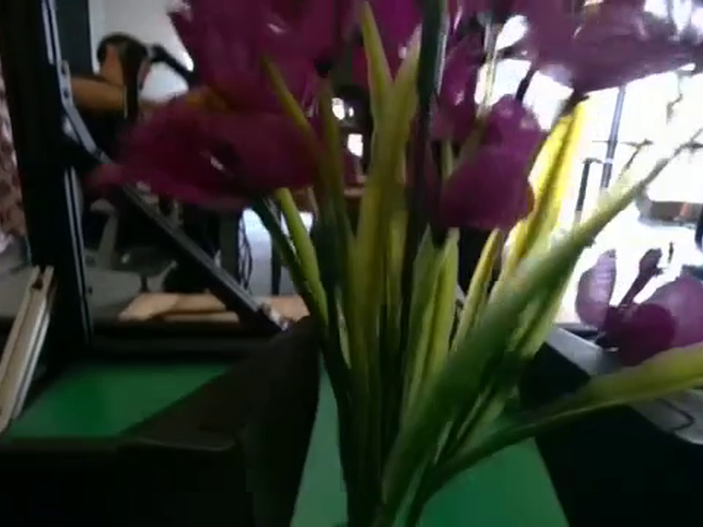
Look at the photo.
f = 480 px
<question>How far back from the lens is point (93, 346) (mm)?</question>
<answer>Roughly 526 millimeters</answer>
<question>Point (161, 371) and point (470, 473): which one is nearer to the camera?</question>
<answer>Point (470, 473)</answer>
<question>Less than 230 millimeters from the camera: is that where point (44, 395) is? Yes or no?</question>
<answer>No</answer>
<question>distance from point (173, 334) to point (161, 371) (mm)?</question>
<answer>Roughly 57 millimeters</answer>
